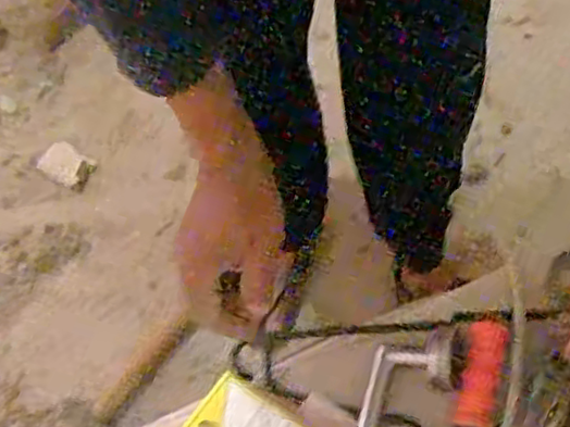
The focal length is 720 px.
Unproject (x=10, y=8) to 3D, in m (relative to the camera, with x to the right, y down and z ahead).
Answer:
(-0.438, -0.324, 1.321)

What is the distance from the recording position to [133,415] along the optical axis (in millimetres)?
1064

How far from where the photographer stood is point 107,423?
105.5 centimetres

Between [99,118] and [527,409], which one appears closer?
[527,409]

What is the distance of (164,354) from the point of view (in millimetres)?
1100

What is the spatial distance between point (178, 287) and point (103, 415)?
0.711 ft

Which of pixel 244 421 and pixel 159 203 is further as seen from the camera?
pixel 159 203

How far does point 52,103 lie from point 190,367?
0.49 m

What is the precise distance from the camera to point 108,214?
119.6 centimetres

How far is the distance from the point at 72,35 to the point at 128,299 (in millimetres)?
464

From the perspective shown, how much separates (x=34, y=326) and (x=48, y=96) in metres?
0.38

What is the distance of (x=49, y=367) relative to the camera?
1.12 metres

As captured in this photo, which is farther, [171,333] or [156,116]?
[156,116]

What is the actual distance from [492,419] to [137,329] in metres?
0.69

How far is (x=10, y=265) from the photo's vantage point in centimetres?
119.4

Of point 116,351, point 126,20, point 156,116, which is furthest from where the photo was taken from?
point 156,116

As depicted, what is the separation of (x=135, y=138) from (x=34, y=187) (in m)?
0.17

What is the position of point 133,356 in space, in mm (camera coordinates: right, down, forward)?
(-224, 217, 1100)

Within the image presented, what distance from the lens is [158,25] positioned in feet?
1.77

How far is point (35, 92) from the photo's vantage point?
128.2 centimetres

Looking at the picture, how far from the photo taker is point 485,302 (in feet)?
1.91

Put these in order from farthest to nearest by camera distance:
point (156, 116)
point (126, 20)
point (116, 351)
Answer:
point (156, 116) → point (116, 351) → point (126, 20)

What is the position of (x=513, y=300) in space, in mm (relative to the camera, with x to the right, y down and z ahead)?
(189, 72, 575)
